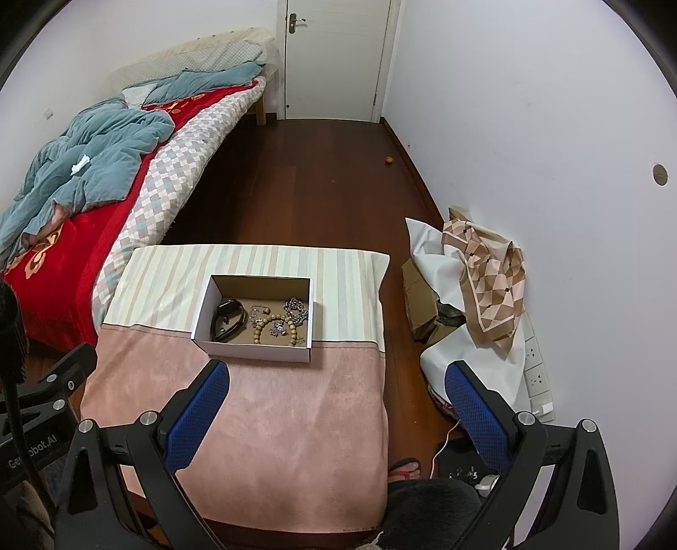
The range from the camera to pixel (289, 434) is fourteen inches.
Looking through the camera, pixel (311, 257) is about twenty-one inches away.
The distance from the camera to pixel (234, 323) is seventeen inches.
